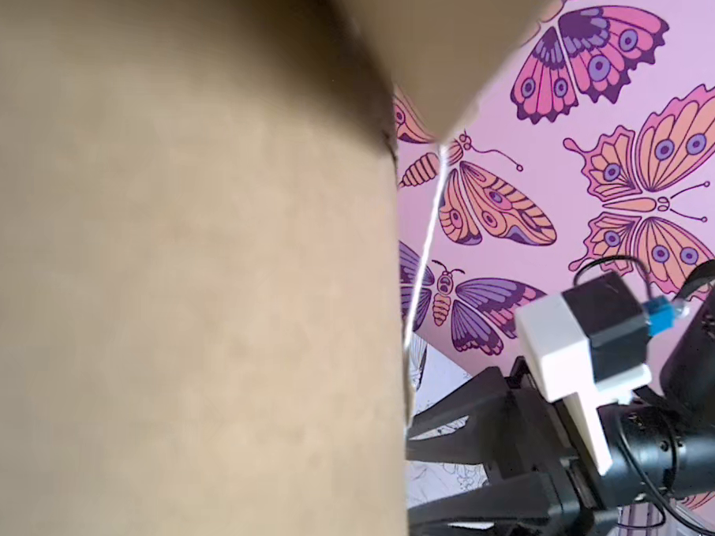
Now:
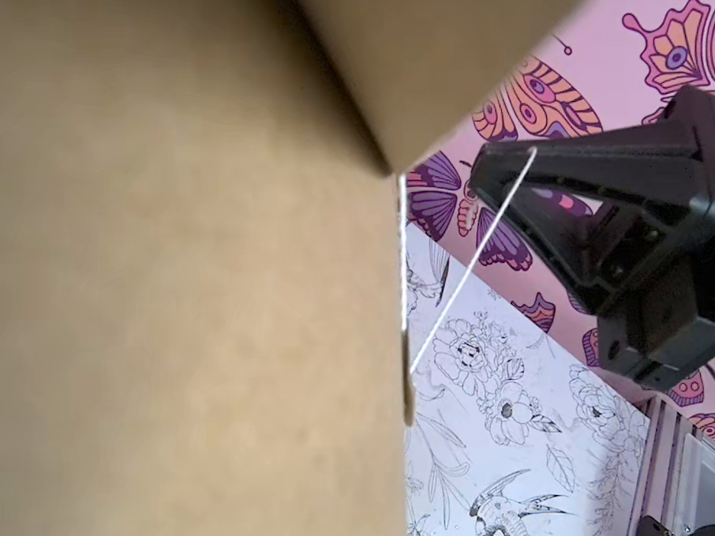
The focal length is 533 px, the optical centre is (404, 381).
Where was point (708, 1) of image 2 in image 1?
[632, 127]
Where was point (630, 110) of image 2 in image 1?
[577, 214]
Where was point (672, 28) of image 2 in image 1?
[606, 148]
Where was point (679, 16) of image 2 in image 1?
[610, 139]
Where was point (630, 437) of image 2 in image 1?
hidden
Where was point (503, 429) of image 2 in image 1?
hidden
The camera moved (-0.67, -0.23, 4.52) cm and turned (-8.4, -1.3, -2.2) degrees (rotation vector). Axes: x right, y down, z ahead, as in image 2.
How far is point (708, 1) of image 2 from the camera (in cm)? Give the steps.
Same point in image 1: (632, 127)
Lens distortion: small, but non-square pixels can throw off triangulation
Depth ~ 52.2 cm
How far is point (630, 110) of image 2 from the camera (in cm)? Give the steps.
Same point in image 1: (577, 214)
Lens distortion: small, but non-square pixels can throw off triangulation
Depth ~ 60.1 cm
